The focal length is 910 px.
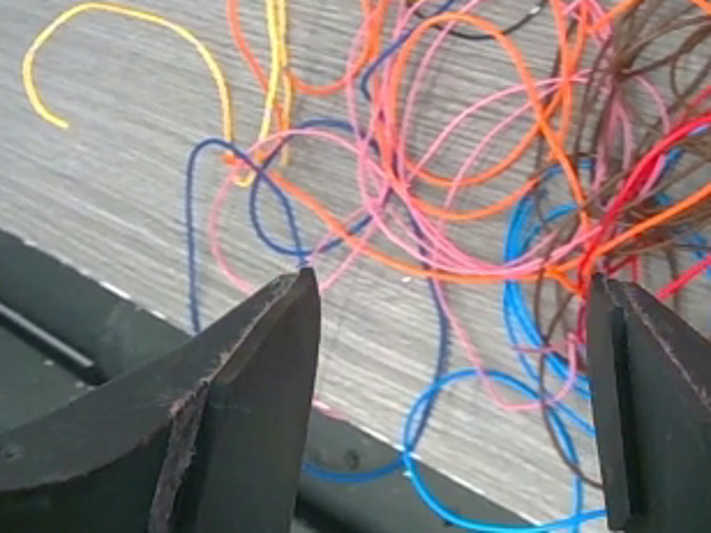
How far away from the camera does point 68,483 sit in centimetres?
6.7

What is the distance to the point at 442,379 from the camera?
0.325 m

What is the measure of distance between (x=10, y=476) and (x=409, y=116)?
0.287m

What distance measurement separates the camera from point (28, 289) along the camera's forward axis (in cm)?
45.6

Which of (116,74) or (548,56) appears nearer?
(548,56)

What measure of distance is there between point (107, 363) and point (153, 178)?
8.8 cm

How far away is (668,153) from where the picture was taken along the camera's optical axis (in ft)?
0.927

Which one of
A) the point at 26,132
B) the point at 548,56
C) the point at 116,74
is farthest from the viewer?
the point at 26,132

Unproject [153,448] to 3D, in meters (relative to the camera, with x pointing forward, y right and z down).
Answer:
(0.082, -0.017, 0.015)

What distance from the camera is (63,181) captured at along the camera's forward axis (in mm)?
441

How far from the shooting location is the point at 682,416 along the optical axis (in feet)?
0.304

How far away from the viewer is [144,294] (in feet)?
1.332

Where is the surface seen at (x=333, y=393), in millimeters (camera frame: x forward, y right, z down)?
(352, -7, 48)

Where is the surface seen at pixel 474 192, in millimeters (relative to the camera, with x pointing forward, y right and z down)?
(325, 43, -27)

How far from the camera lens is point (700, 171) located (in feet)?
0.923

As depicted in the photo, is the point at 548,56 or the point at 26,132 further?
the point at 26,132

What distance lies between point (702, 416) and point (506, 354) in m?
0.229

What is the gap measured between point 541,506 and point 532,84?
144 millimetres

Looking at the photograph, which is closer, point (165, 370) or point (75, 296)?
point (165, 370)

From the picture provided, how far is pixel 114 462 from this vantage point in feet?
0.250

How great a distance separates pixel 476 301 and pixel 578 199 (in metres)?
0.055

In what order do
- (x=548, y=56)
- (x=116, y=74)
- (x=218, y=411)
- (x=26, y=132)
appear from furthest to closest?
1. (x=26, y=132)
2. (x=116, y=74)
3. (x=548, y=56)
4. (x=218, y=411)

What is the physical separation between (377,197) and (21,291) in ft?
0.672
